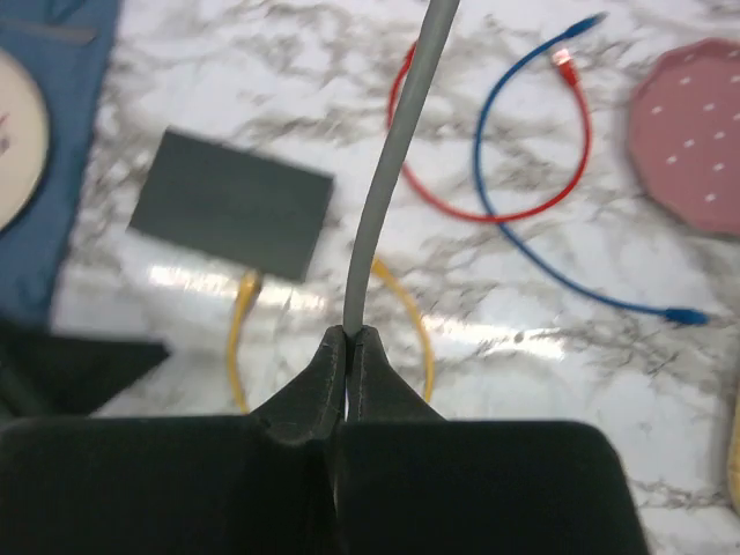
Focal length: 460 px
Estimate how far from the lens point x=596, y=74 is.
44.9 cm
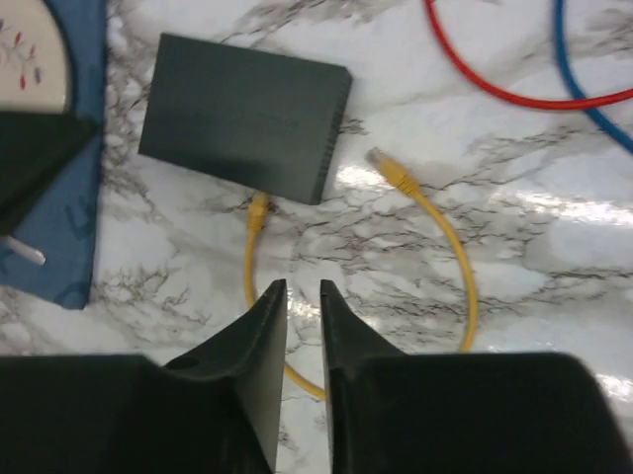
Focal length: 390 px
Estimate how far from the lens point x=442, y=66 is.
27.0 cm
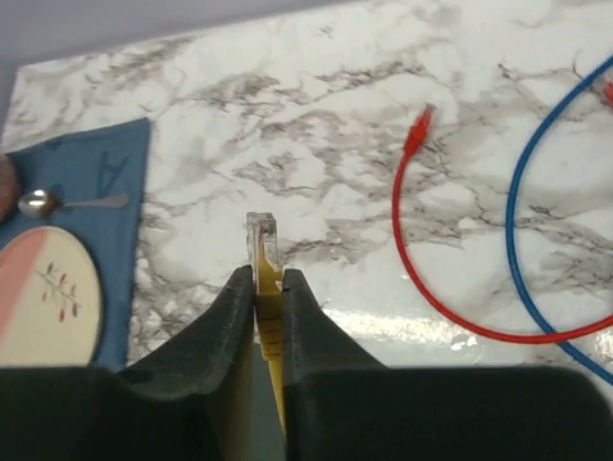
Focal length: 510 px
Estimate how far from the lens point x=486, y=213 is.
38.7 cm
